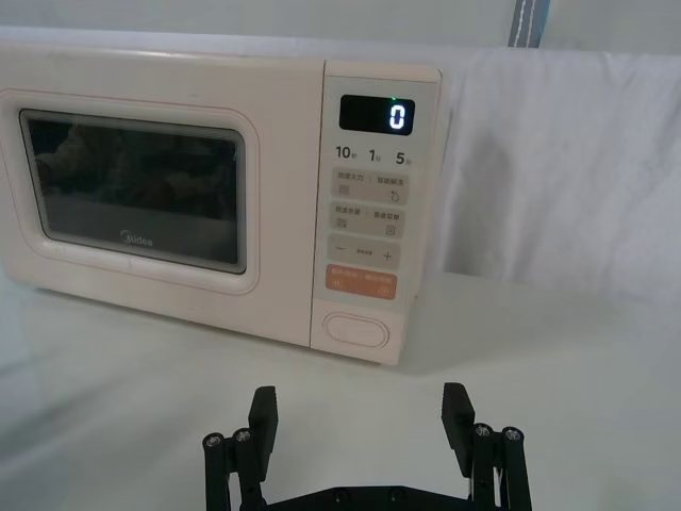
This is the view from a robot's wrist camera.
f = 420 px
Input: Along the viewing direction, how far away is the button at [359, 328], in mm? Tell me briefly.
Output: Along the camera's viewing axis, the button at [359, 328] is 357 millimeters out.
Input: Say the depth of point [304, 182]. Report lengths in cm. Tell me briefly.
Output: From the viewpoint of this photo, point [304, 182] is 32.4 centimeters away.
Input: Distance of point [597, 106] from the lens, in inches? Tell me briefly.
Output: In camera coordinates, point [597, 106] has a depth of 21.6 inches.
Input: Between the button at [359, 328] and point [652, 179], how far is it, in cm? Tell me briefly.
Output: The distance separating point [652, 179] and the button at [359, 328] is roughly 48.4 centimeters.
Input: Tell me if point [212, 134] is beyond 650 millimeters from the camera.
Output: No.
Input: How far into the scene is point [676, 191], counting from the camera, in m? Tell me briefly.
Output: Point [676, 191] sits 0.558 meters from the camera.
